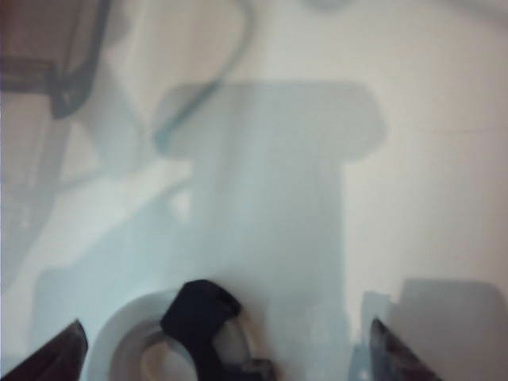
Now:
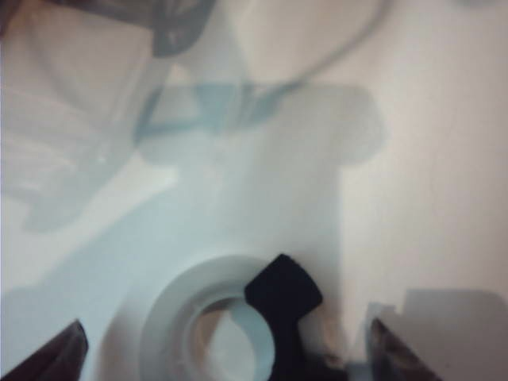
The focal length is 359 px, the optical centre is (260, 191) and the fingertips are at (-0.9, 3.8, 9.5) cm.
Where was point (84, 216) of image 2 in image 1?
[19, 277]
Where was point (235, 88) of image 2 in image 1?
[129, 132]
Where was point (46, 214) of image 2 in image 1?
out of view
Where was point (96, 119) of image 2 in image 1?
[15, 188]
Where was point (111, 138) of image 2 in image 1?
[30, 202]
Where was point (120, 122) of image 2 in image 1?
[35, 186]
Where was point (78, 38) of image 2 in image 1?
out of view
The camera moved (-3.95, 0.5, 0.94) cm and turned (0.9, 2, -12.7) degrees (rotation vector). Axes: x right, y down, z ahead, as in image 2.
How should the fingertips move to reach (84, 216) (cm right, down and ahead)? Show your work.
Match in image 1: (19, 277)
Lens distortion: small
Corrected for the turn = (19, 277) rotated by (-0.9, -2, 12.7) degrees = (-14, 227)
Disparity in x = -14 - 84 = -98 px
Pixels from centre = -14 - 260 = -274 px
Depth = (focal length · move right - pixels from centre · move ahead) / disparity = (359 · (-3.95) - (-274) · 0.94) / (-98) = (-1418.05 - (-257.56)) / (-98) = -1160.49 / (-98) = 11.8 cm
Right of the camera = (x - centre x) · depth / focal length = (84 - 260) · 11.8 / 359 = -5.8 cm
Down from the camera = (y - centre y) · depth / focal length = (216 - 191) · 11.8 / 359 = 0.8 cm
From the fingertips = (right, down, depth) - fingertips = (-5.8, 0.8, 11.8) - (-0.9, 3.8, 9.5) = (-4.9, -3.0, 2.3) cm
Between the fingers? no
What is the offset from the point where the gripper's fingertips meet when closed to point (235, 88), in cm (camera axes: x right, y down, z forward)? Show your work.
Match in image 1: (129, 132)
Lens distortion: small
Corrected for the turn = (129, 132) rotated by (-0.9, -2, 12.7) degrees = (131, 108)
Disparity in x = 131 - 235 = -104 px
Pixels from centre = 131 - 260 = -129 px
Depth = (focal length · move right - pixels from centre · move ahead) / disparity = (359 · (-3.95) - (-129) · 0.94) / (-104) = (-1418.05 - (-121.26)) / (-104) = -1296.79 / (-104) = 12.5 cm
Right of the camera = (x - centre x) · depth / focal length = (235 - 260) · 12.5 / 359 = -0.9 cm
Down from the camera = (y - centre y) · depth / focal length = (88 - 191) · 12.5 / 359 = -3.6 cm
From the fingertips = (right, down, depth) - fingertips = (-0.9, -3.6, 12.5) - (-0.9, 3.8, 9.5) = (0.0, -7.4, 3.0) cm
Between the fingers? no
